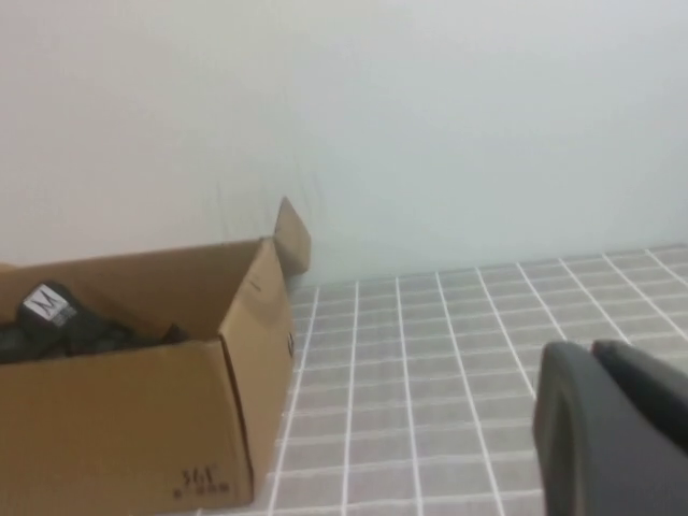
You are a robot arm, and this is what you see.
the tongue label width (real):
2.9 centimetres
